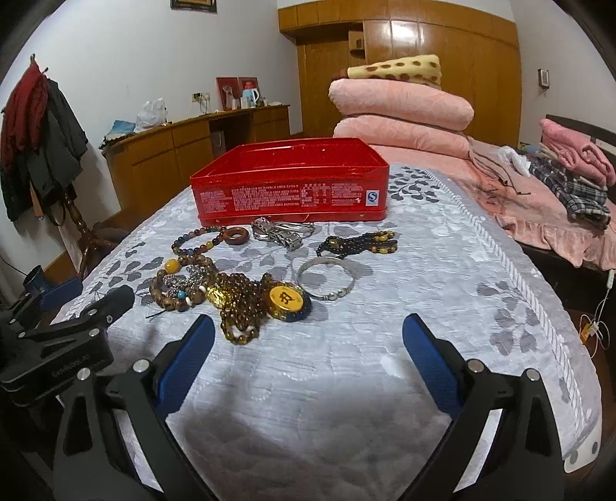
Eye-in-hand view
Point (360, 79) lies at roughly 83 centimetres from the camera.
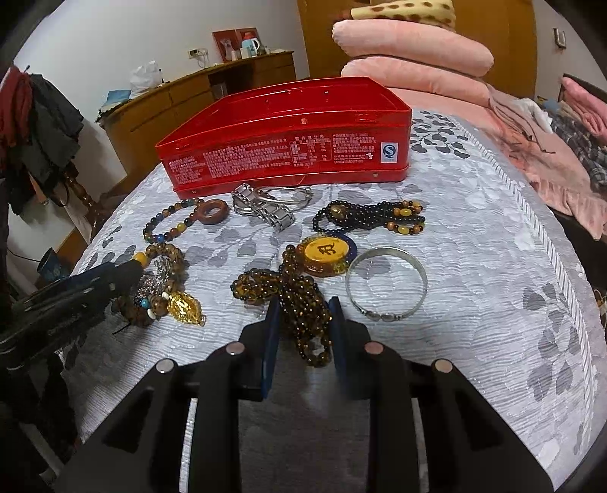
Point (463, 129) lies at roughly 28 centimetres from the camera.
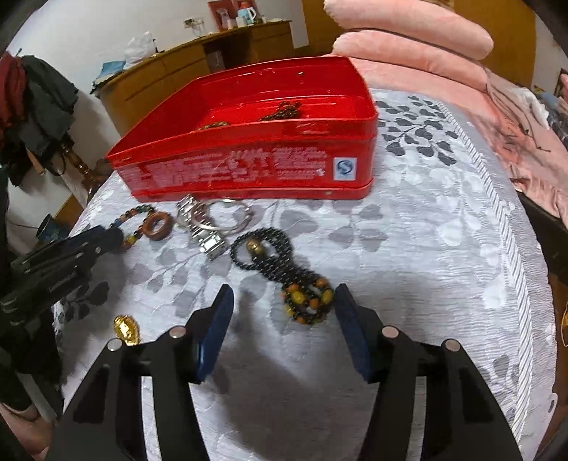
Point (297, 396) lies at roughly 9 centimetres from the camera.
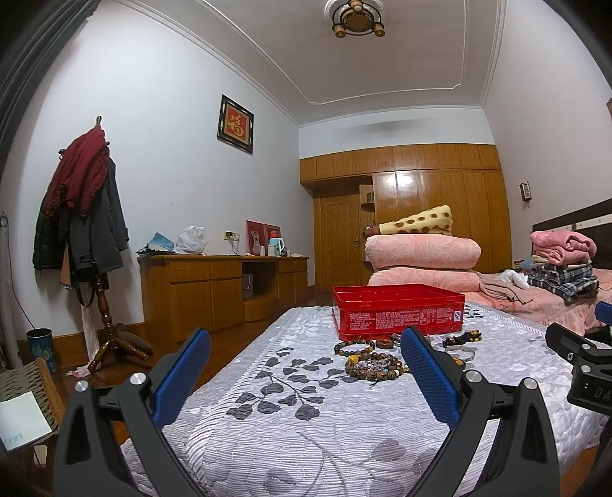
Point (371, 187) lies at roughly 374 centimetres from the camera.
